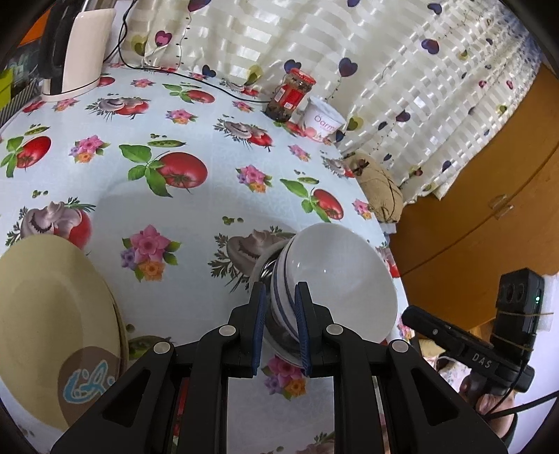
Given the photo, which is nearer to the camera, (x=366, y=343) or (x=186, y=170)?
(x=366, y=343)

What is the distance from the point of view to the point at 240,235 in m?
0.239

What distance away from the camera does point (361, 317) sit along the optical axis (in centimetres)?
16.2

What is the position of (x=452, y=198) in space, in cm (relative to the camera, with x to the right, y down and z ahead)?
(81.5, -16.6, 74.7)

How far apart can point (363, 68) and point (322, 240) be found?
567mm

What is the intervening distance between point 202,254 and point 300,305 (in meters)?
0.138

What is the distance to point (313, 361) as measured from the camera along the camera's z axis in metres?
0.067

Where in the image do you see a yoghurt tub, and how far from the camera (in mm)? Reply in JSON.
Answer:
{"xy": [323, 121], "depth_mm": 460}

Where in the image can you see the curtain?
(314,42)

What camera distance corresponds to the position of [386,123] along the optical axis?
59.6 cm

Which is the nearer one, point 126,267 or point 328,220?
point 126,267

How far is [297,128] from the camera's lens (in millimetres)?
509

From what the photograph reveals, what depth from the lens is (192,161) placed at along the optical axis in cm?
26.0

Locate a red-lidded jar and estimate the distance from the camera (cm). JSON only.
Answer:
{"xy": [292, 94], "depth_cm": 40.6}

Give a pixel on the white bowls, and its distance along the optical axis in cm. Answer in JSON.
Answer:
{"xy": [335, 279], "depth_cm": 18.2}

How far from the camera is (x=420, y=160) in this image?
77.0 cm

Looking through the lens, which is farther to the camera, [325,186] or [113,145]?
[325,186]

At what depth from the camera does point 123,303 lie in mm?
138

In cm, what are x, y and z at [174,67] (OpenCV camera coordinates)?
(-27.0, -43.6, 38.4)

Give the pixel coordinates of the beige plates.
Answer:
[52,321]

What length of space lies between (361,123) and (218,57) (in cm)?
50.1

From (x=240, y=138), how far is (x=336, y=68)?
41.8 centimetres
